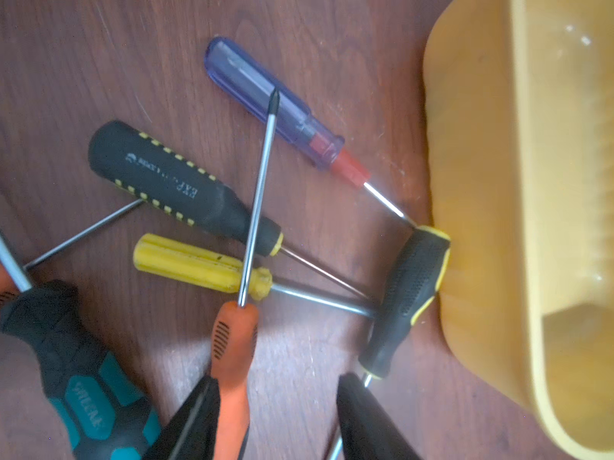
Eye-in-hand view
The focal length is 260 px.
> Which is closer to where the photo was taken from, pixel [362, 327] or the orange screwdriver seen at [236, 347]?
orange screwdriver seen at [236, 347]
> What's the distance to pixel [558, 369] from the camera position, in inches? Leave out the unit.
7.3
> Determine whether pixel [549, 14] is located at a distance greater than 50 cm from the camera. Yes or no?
no
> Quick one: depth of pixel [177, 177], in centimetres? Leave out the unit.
11.1
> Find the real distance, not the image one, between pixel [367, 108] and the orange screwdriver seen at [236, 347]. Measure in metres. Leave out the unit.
0.150
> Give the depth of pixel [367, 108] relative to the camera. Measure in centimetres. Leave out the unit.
16.8
